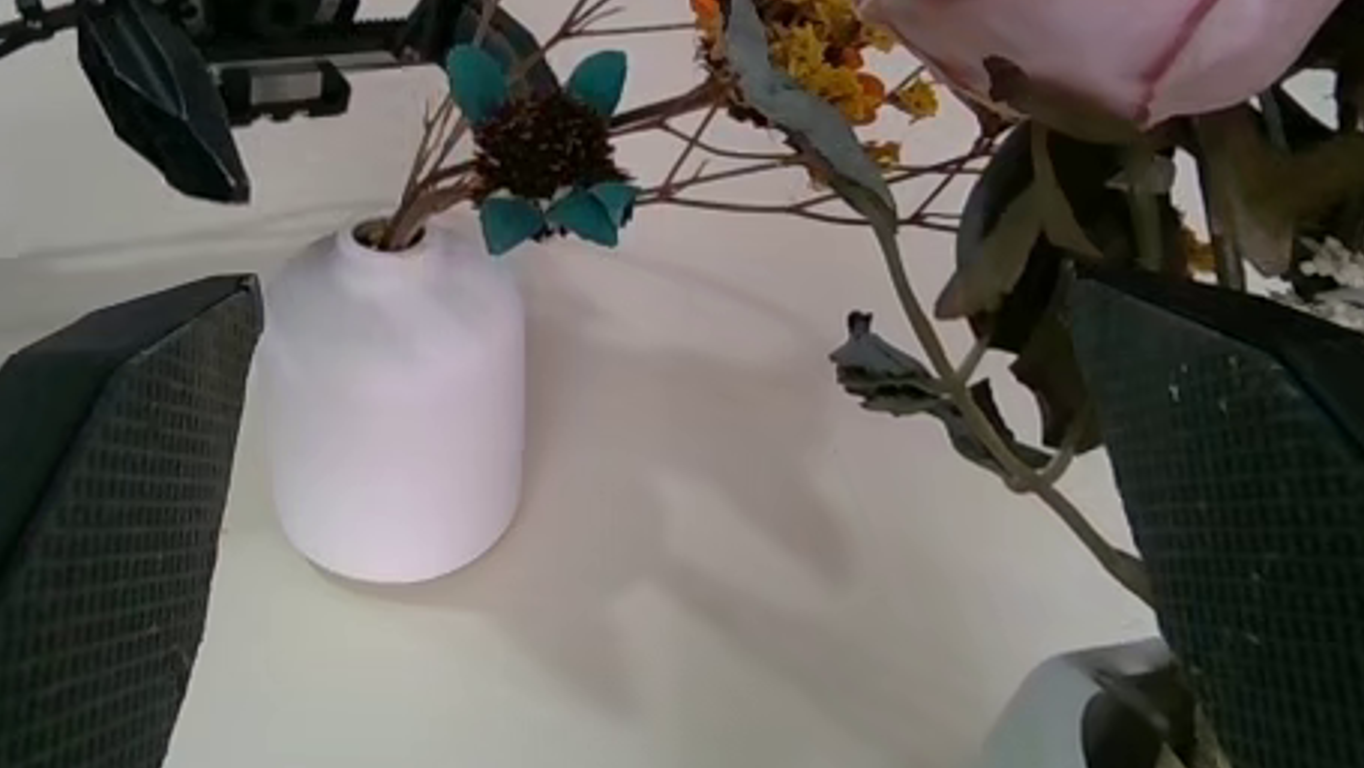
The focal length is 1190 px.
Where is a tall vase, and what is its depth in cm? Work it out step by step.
Location: (391, 346)
Endpoints: (268, 406), (523, 406)
Size in pixels = 523 − 268 = 255 px
True size ≈ 7.1 cm
Distance = focal length × true size / size in pixels = 1190 × 7.1 / 255 = 33.1 cm
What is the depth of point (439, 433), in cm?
31.8
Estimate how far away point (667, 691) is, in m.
0.332
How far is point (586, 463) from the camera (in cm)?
40.2
